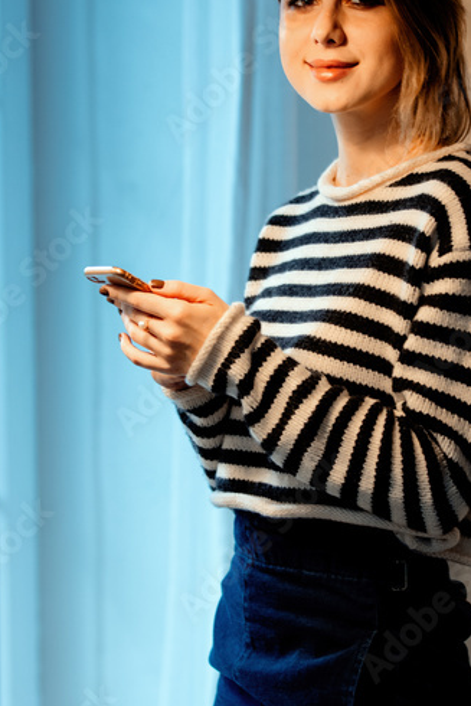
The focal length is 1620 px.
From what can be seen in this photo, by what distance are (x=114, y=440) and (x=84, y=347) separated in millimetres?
157

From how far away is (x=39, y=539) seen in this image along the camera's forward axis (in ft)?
8.88

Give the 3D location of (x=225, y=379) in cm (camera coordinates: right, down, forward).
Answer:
(-1, 2, 151)

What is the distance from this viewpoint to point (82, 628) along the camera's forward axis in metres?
2.69

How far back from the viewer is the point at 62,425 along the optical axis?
8.79 feet

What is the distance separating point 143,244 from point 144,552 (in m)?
0.50

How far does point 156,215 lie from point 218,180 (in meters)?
0.22

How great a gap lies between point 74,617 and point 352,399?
1.32 meters

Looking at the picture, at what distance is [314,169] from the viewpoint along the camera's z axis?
2.40 metres

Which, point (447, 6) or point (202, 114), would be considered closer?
point (447, 6)

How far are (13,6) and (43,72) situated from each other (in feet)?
0.37

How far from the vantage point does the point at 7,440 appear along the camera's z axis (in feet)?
8.69

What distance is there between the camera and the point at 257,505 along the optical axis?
1597 millimetres

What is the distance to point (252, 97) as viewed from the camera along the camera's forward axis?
2.29 m

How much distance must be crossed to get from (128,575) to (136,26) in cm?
87

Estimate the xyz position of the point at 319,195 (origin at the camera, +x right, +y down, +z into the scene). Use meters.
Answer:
(0.09, -0.16, 1.68)

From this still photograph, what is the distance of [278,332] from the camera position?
161 cm

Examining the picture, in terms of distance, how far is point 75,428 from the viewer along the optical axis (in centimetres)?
267

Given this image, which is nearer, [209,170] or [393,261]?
[393,261]

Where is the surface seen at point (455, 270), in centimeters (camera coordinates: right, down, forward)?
(20, -8, 148)

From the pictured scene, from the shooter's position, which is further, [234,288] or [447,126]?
[234,288]
